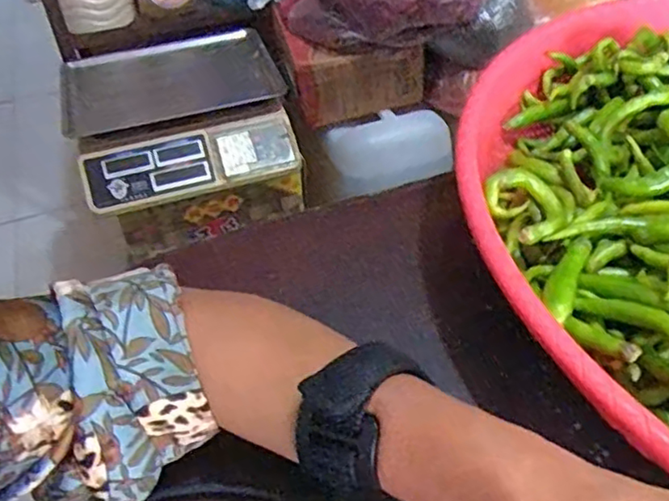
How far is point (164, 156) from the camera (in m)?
0.991
